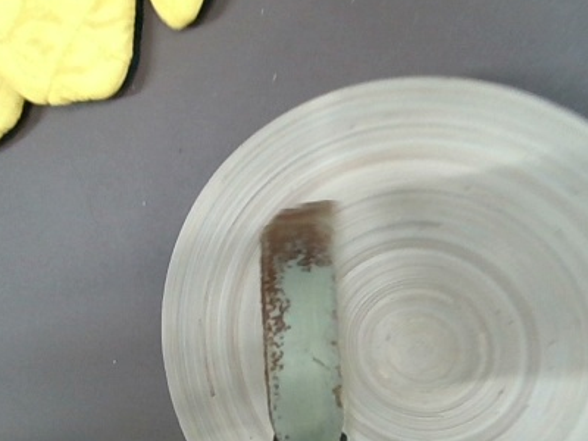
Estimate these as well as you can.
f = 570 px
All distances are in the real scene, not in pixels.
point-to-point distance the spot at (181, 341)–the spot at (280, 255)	0.226 m
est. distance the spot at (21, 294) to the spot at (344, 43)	0.293 m
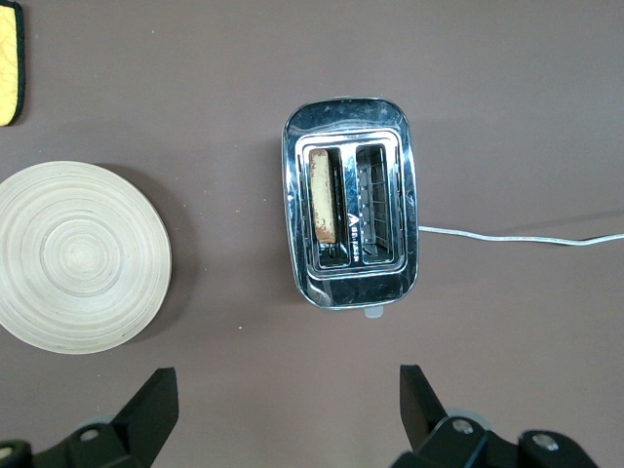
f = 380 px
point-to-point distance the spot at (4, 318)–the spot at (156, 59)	0.473 m
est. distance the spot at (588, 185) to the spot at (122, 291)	0.786 m
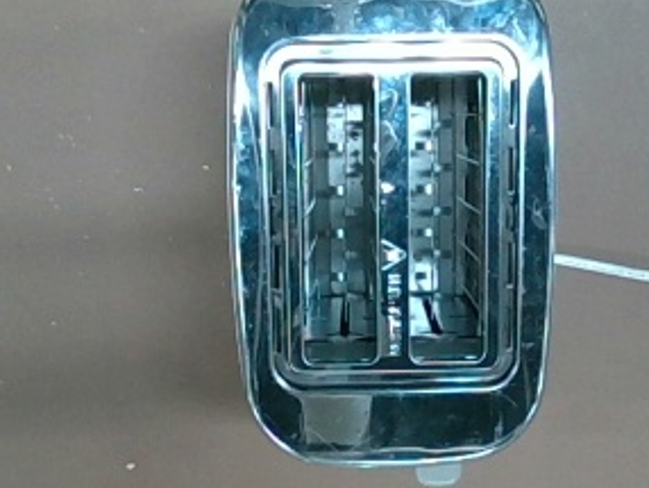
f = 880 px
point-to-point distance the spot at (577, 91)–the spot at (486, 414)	0.253 m
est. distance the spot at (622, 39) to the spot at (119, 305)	0.381 m
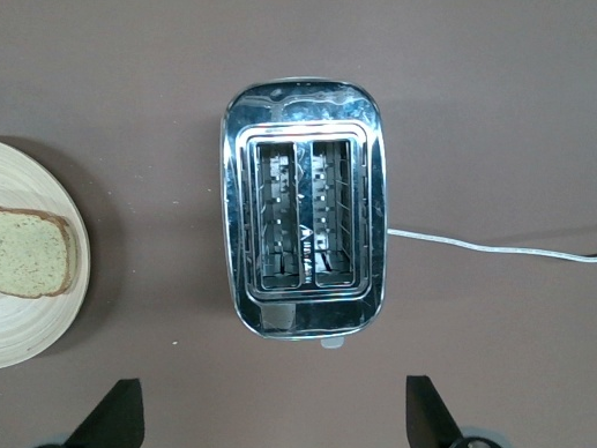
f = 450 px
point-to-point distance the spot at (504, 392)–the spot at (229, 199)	0.506 m
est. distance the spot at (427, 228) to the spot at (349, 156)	0.235 m
